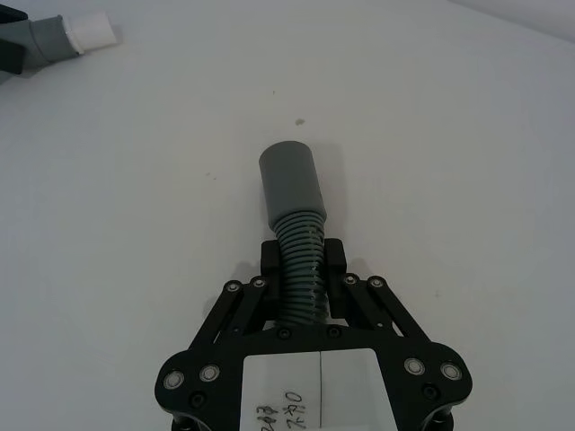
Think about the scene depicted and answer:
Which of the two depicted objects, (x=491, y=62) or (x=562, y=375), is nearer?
(x=562, y=375)

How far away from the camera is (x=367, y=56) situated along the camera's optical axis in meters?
0.21

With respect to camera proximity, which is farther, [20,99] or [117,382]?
[20,99]

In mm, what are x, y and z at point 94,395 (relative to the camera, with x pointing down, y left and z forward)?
(74, 80, 144)

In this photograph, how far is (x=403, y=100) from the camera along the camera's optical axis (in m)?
0.20

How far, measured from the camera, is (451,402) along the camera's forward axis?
0.10 m

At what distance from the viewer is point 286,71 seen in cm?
21.2

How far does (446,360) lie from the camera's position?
0.11 meters

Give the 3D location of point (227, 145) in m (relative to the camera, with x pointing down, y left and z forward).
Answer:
(-0.038, 0.033, 0.192)

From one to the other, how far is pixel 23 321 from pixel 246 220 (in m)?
0.11

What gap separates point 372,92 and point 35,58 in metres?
0.21

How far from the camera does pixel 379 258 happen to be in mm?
160

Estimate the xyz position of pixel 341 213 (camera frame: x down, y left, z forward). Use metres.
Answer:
(-0.001, -0.025, 0.171)

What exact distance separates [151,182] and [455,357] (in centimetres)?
15.9

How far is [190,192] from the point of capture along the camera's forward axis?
7.15 inches

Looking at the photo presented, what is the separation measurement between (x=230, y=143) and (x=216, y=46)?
0.08m

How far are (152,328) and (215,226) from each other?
0.176 ft

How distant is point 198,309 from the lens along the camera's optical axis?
15.6 cm

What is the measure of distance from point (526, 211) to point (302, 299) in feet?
0.38

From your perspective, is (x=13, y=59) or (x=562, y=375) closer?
(x=562, y=375)

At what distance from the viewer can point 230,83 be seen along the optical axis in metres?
0.21
